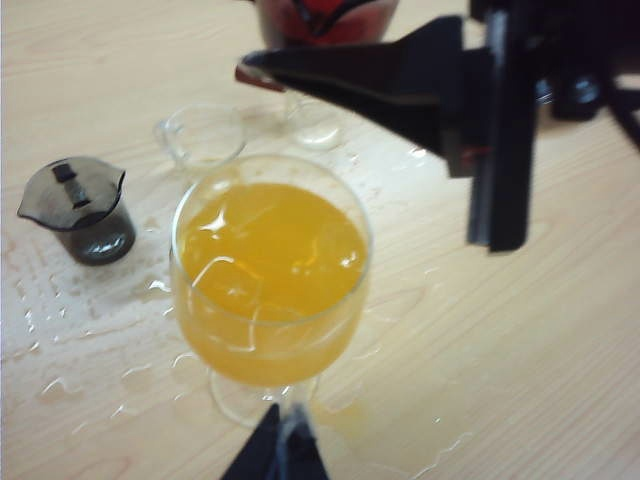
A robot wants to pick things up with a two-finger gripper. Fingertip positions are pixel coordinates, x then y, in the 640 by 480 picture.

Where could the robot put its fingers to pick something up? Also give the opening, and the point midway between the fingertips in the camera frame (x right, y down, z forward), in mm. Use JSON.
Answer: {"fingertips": [[158, 278], [380, 296]], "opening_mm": 89, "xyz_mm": [-22, 19, 182]}

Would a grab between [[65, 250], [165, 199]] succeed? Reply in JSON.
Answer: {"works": false, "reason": "finger_hits_object"}

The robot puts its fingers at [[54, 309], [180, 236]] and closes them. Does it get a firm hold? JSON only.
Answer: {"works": false, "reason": "misses"}

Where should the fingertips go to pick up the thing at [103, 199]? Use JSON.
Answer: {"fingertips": [[20, 245], [148, 188]]}

